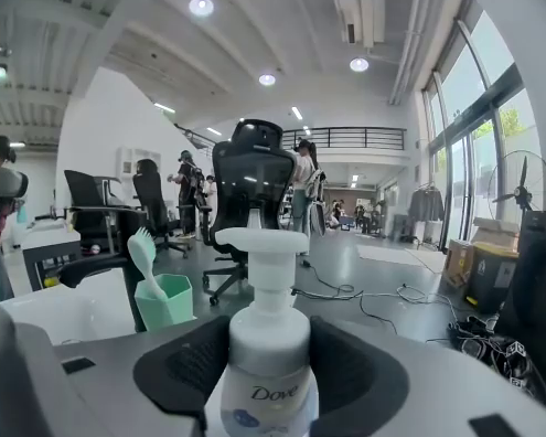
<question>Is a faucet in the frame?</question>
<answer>no</answer>
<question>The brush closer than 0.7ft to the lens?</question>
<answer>yes</answer>
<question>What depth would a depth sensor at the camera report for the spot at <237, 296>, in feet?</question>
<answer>~3.8ft</answer>
